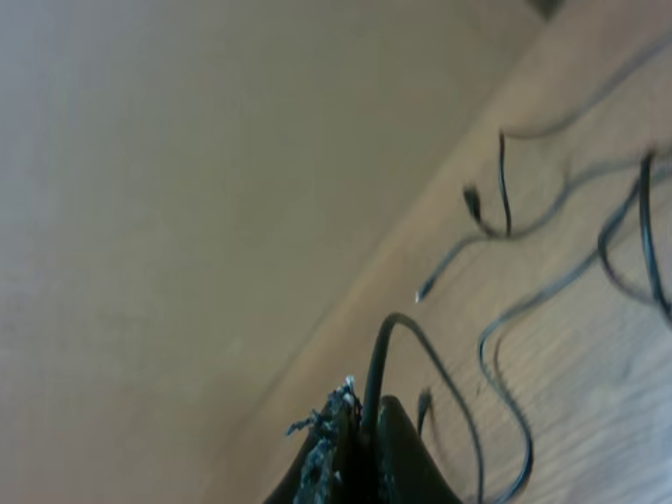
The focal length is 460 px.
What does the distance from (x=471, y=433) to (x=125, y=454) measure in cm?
83.1

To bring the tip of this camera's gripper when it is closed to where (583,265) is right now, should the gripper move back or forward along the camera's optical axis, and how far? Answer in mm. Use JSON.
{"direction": "forward", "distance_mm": 293}

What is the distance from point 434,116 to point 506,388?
35.2 centimetres

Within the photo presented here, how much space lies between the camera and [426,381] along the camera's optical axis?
512 millimetres

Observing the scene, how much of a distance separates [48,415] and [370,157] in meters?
0.754

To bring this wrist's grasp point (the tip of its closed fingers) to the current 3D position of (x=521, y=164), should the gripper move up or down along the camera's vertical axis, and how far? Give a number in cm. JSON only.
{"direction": "up", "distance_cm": 13.3}

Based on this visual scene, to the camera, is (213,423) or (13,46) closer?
(13,46)

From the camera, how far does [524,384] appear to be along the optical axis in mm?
402

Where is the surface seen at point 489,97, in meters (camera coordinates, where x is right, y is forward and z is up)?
(0.201, 0.576, 0.202)

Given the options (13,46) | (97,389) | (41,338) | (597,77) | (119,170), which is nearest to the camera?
(597,77)

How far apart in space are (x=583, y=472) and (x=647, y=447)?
5.4 centimetres

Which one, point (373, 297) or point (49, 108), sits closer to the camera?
point (49, 108)

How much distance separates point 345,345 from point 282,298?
0.140 m

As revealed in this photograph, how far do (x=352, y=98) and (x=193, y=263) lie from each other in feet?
1.101

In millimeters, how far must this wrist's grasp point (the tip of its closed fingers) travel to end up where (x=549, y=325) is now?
359

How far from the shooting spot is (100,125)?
21.39 inches

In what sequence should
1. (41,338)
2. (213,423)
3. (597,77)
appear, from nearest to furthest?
1. (597,77)
2. (41,338)
3. (213,423)

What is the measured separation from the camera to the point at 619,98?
0.409 meters

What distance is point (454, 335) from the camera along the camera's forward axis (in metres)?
0.498

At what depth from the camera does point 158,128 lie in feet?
1.817

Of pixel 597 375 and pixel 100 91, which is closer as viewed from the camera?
pixel 597 375

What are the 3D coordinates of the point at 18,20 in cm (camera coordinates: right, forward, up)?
(-30.9, 46.8, 22.7)

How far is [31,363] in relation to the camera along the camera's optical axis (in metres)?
0.779

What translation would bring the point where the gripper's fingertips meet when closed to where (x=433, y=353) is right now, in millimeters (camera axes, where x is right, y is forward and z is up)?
(106, 424, -83)

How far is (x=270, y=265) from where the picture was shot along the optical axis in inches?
27.99

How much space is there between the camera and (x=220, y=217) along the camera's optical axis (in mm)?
646

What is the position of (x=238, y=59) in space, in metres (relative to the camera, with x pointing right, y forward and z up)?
(-0.107, 0.515, 0.215)
